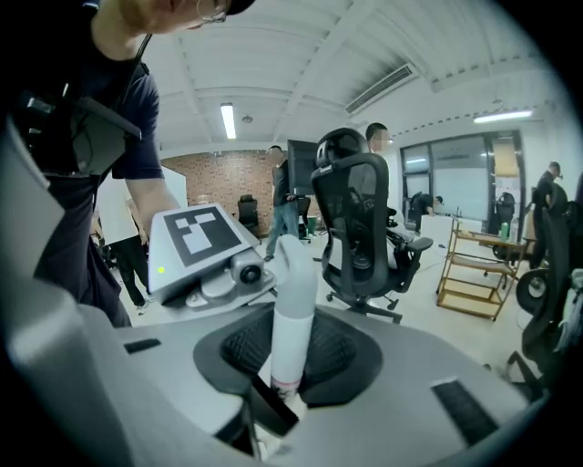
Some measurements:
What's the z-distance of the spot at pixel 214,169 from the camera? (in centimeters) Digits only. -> 317.3
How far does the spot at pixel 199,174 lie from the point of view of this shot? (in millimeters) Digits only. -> 3076
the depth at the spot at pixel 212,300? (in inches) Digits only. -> 3.6
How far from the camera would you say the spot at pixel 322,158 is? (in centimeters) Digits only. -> 57.1
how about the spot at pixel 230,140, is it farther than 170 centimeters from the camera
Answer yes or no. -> yes
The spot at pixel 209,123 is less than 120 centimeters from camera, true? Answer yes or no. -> no
